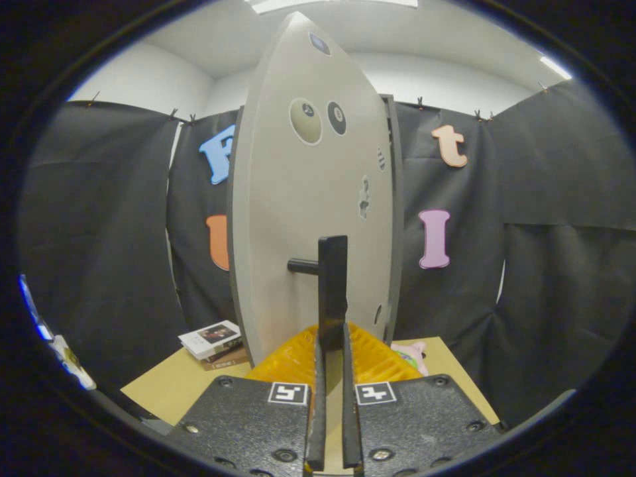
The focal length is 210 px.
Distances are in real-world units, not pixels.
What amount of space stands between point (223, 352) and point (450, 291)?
107.8 centimetres

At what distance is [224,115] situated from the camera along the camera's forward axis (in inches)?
38.87

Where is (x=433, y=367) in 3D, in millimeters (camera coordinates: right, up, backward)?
(446, -585, -592)

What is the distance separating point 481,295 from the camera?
0.852 meters

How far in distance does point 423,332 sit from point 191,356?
1.138 meters

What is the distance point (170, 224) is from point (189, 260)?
274 millimetres

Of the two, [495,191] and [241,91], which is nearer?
[495,191]

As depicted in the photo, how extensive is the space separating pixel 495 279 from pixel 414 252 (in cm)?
54.9

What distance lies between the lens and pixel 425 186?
897mm

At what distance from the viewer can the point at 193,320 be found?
104.9 cm

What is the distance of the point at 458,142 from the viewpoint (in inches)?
33.05

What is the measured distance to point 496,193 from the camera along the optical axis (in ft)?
2.667

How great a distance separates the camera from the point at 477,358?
2.765ft

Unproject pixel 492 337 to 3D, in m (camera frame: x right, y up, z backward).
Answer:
(1.006, -0.665, -0.777)

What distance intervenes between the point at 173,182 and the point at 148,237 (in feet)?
1.321

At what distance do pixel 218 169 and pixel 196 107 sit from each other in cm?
82.3

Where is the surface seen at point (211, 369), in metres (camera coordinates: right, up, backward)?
(-0.408, -0.554, -0.568)

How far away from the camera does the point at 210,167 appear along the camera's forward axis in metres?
1.008

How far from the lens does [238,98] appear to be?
1.097 meters
